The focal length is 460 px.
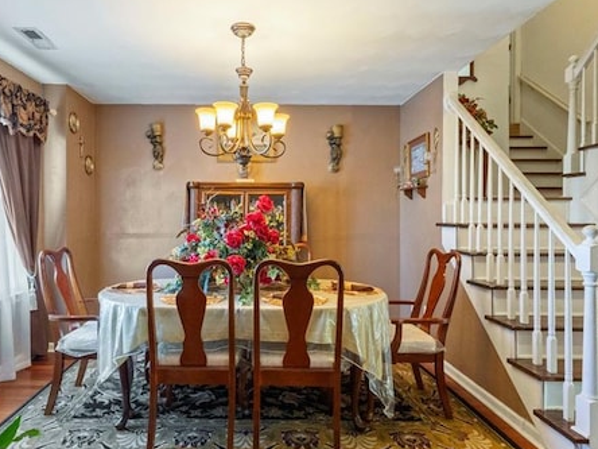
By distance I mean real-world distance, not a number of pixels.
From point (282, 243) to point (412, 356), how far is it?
3.34 feet

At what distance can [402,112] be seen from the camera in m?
4.81

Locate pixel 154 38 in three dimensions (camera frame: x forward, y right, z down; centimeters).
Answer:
(289, -94, -120)

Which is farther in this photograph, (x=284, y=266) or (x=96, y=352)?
(x=96, y=352)

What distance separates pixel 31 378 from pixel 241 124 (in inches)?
97.4

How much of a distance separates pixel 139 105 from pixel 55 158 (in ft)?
3.62

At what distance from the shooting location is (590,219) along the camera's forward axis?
11.7 ft

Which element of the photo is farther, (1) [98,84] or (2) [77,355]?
(1) [98,84]

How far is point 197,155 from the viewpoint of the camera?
4.69 metres

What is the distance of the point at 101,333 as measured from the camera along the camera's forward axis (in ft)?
7.71

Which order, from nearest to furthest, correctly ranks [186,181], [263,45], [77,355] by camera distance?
1. [77,355]
2. [263,45]
3. [186,181]

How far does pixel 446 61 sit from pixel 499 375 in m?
2.23

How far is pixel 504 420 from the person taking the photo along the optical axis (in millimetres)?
2803

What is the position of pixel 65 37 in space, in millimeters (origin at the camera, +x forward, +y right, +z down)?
(2839, -1512, -1211)

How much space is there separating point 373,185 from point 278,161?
1.03 meters

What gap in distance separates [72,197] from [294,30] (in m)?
2.52

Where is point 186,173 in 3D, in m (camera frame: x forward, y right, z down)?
(4.67, -1.18, -0.53)

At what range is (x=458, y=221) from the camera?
3606 millimetres

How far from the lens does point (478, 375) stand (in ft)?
10.5

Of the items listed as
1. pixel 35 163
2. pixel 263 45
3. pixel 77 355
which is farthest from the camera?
pixel 35 163

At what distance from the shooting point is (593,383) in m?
2.23

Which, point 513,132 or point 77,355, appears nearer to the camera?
point 77,355

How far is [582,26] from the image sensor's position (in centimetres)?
477
